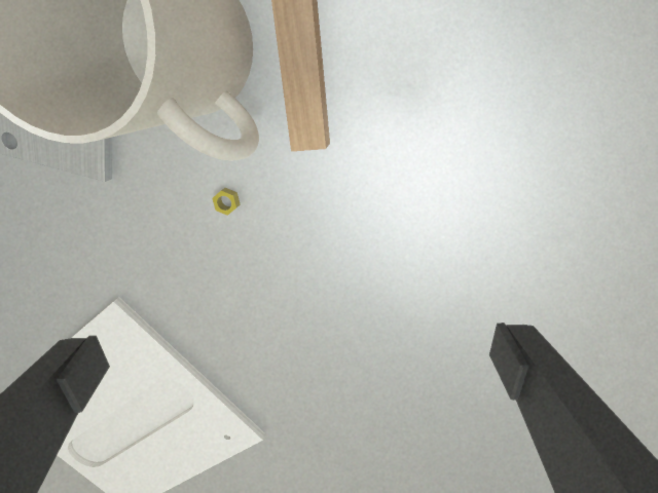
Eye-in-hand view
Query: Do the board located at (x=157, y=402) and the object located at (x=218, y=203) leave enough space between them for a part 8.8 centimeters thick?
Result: Yep.
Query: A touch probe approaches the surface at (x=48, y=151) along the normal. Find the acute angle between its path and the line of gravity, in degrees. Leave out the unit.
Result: 0
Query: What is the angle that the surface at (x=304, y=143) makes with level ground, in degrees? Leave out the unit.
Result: 0
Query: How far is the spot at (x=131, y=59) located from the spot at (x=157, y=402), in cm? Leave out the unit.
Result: 29.8
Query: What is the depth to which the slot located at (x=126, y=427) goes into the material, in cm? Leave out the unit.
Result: 0.6
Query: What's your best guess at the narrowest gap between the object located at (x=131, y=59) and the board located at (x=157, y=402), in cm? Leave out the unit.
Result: 16.7
